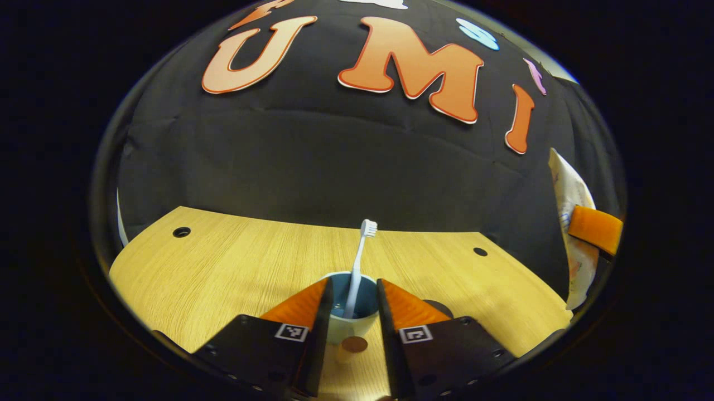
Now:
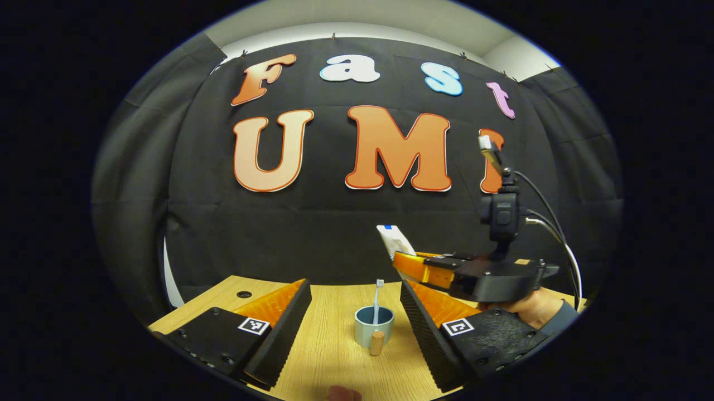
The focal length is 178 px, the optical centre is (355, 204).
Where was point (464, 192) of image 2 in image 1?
[488, 135]
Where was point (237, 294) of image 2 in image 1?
[175, 232]
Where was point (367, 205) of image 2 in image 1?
[364, 112]
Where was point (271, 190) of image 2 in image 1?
[236, 88]
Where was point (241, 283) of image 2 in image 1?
[184, 217]
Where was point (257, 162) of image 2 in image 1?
[231, 64]
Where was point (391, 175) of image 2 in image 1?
[404, 82]
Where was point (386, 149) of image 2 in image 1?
[403, 56]
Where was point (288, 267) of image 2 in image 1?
[244, 192]
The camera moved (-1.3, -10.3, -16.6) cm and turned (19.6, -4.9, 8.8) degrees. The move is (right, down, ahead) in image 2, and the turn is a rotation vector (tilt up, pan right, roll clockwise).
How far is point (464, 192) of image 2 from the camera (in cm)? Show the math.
Same point in image 1: (488, 135)
Lens distortion: too large to triangulate
Estimated depth ≈ 57.9 cm
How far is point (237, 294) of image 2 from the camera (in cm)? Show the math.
Same point in image 1: (175, 232)
Lens distortion: too large to triangulate
Estimated depth ≈ 42.2 cm
